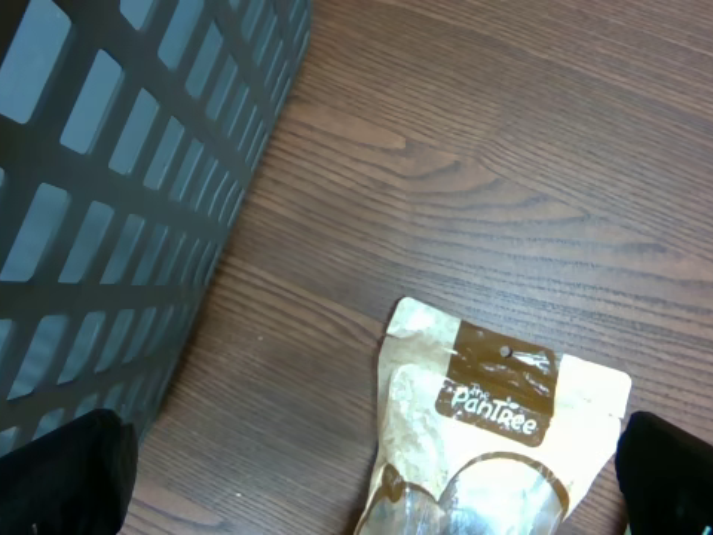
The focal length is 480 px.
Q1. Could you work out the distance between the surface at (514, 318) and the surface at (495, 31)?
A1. 19.9 centimeters

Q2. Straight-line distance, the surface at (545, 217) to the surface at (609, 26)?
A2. 14.3 centimeters

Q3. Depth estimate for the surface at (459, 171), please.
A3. 32.9 centimeters

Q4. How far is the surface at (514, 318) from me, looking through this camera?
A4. 31.9 centimeters

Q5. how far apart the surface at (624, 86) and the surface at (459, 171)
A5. 12.7 centimeters

